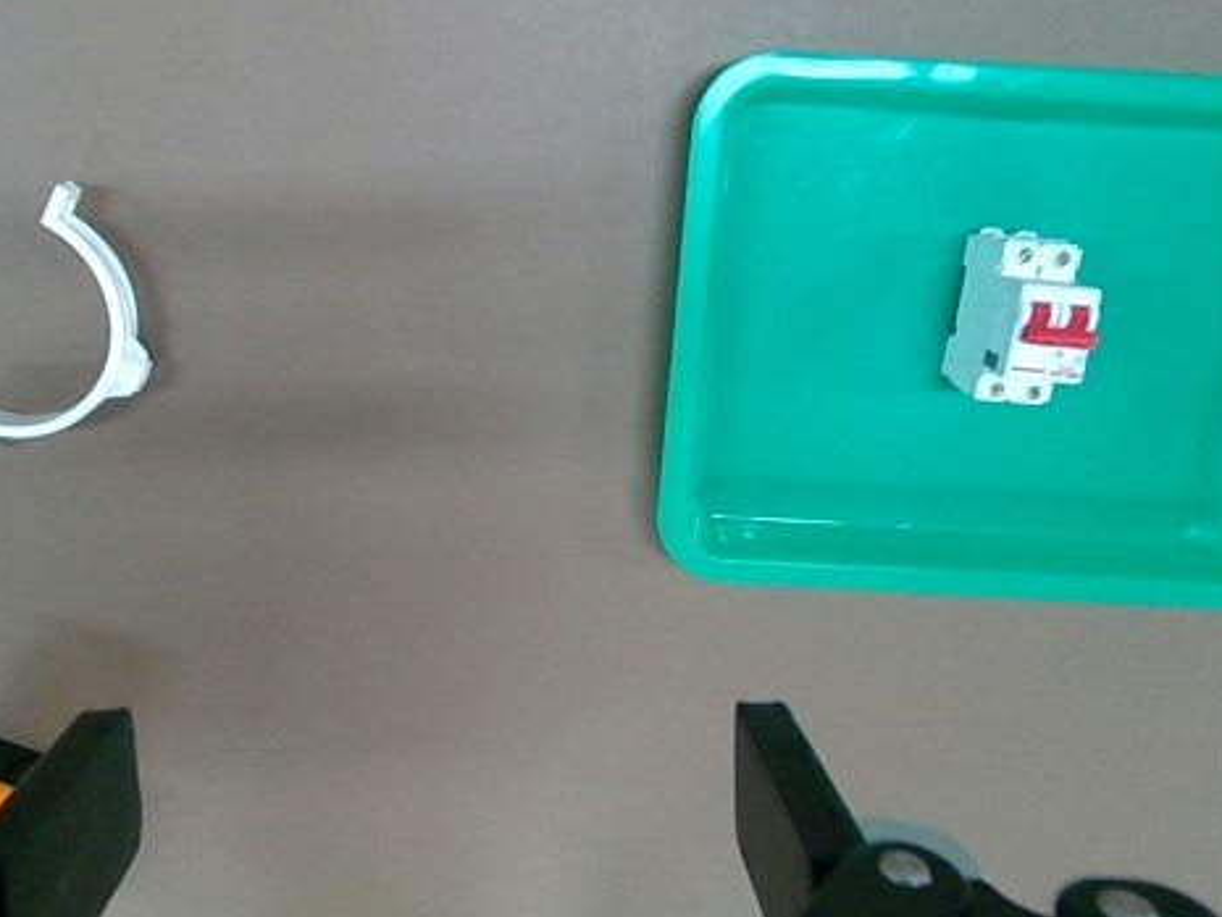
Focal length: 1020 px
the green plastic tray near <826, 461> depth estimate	53 cm.
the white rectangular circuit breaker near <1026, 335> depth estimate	44 cm.
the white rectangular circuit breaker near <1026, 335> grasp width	6 cm.
